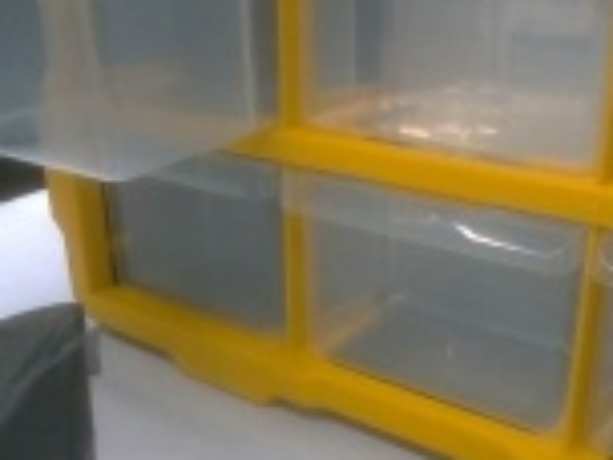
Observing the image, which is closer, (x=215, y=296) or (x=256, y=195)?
(x=256, y=195)

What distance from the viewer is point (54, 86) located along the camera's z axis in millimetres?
275

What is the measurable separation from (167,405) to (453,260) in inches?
5.60

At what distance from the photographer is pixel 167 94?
0.289 meters

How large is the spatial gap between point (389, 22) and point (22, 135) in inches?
5.05

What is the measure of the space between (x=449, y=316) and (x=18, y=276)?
27.9cm

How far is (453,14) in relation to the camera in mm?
282

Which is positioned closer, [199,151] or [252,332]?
[199,151]

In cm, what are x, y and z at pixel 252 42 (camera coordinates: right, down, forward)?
(-1.9, -6.5, 31.2)

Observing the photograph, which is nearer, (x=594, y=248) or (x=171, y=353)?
(x=594, y=248)

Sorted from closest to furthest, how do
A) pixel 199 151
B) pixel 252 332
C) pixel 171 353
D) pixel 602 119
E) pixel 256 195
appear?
pixel 602 119
pixel 199 151
pixel 256 195
pixel 252 332
pixel 171 353

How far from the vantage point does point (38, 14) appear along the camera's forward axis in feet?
0.875

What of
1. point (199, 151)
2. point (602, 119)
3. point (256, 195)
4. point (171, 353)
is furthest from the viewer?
point (171, 353)

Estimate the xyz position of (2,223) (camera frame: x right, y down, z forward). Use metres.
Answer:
(-0.199, -0.003, 0.574)

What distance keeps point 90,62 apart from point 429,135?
4.46 inches

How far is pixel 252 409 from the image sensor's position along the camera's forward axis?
0.368m

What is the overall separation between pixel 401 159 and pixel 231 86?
6.5 cm

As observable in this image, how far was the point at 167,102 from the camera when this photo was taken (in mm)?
289

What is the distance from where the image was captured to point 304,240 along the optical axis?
34.7 centimetres

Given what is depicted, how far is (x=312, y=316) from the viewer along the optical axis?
359 millimetres

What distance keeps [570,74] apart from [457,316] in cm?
9.7

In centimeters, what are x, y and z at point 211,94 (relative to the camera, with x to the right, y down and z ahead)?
(-3.2, -4.6, 30.4)

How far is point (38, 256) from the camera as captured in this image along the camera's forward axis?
525 millimetres
